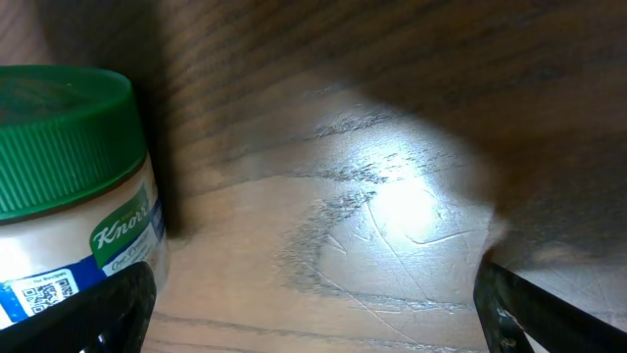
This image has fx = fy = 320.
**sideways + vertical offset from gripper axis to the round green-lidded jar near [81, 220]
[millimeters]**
61 mm to the left, then 25 mm up

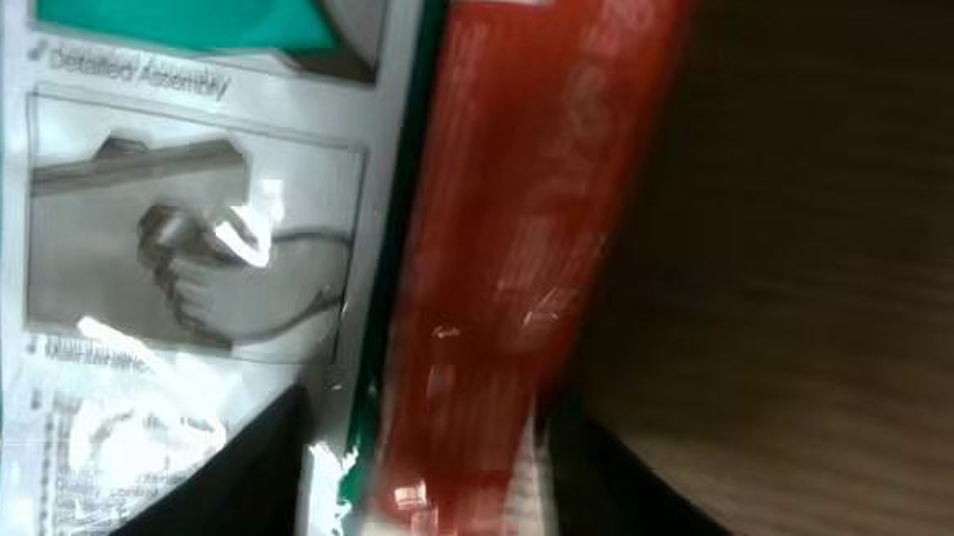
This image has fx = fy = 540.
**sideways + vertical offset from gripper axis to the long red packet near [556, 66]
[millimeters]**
18 mm to the right, then 62 mm up

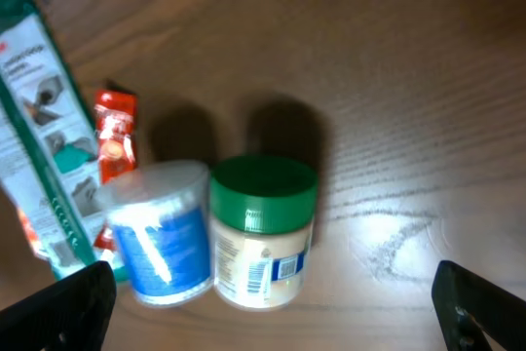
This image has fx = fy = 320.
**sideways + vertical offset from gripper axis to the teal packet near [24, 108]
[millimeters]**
230 mm to the left, then 5 mm up

